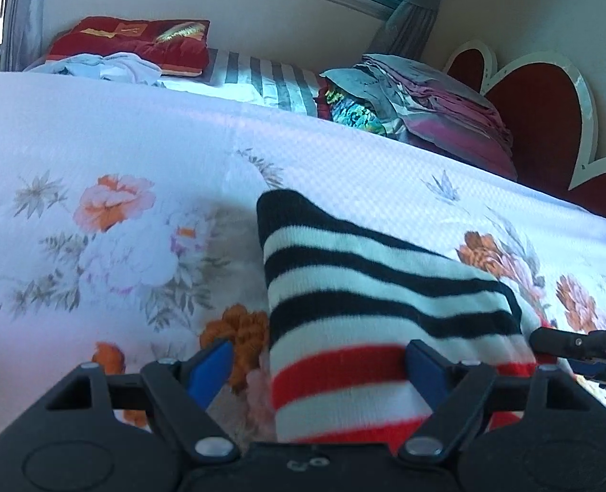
As far as I can tell, the red heart-shaped headboard at (544, 127) is one thousand ninety-two millimetres from the camera.
Weighing the small knit sweater at (367, 300) against the spot at (276, 8) for camera distance, the nearer is the small knit sweater at (367, 300).
The z-distance from the camera to the red pillow at (138, 41) is one thousand seventy-seven millimetres.
The spot at (401, 135) has a depth from the camera of eight hundred ninety-nine millimetres.
The picture puts the floral bedsheet at (104, 184) at a depth of two hundred forty-five millimetres.
